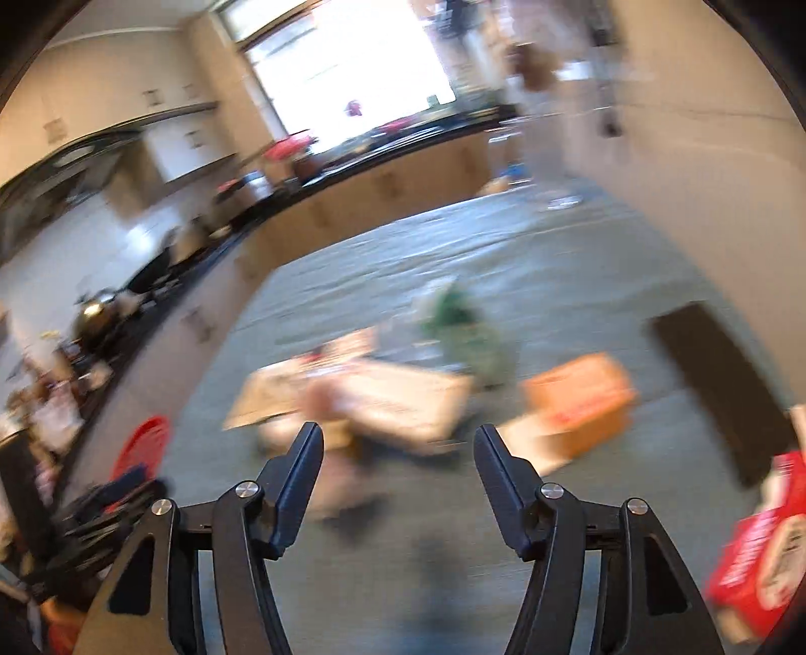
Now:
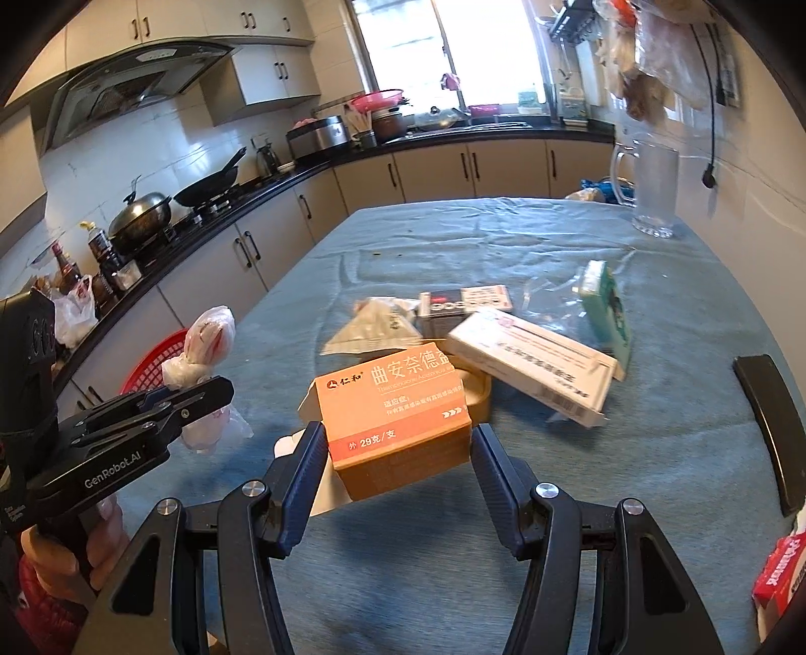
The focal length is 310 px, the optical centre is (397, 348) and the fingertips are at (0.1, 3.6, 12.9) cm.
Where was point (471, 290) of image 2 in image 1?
[359, 333]
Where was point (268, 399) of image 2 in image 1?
[215, 469]
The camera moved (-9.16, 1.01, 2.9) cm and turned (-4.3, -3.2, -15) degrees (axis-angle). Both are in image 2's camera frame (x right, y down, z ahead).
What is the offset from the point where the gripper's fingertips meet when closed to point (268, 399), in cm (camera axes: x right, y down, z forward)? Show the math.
Match in image 1: (215, 469)
Lens distortion: too large to triangulate
Depth by eye ≈ 26.3 cm
Right of the camera ≈ -11.7 cm
Down from the camera ≈ 4.7 cm
Offset = (right, down, depth) - fingertips = (-11.7, 4.7, 26.3) - (0.1, 3.6, 12.9) = (-11.8, 1.1, 13.4) cm
If I closed now, would that point be between the fingertips? no
